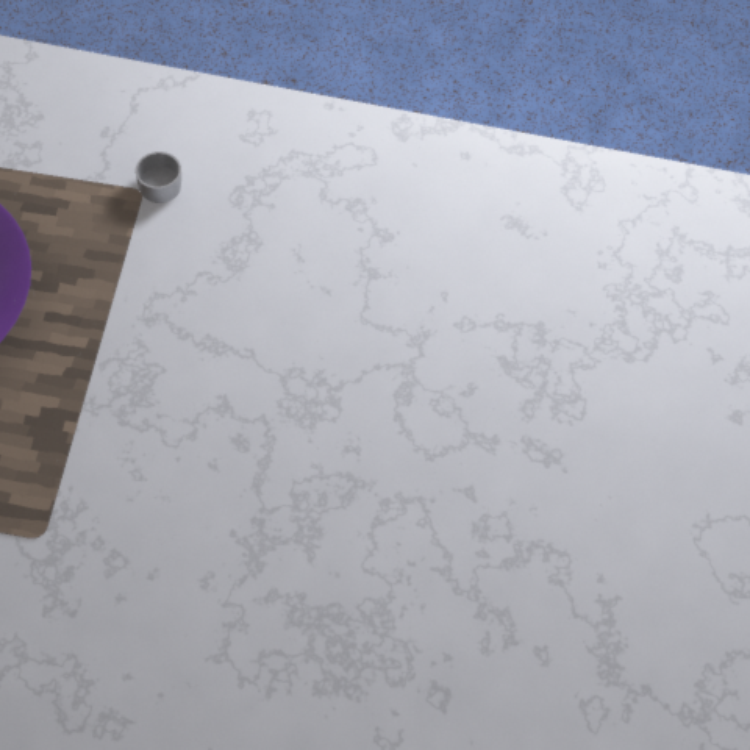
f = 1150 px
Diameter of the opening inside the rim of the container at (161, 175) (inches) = 1.4 inches
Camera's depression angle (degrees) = 61°
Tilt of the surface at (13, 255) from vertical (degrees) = 61°
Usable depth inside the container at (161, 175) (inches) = 0.7 inches
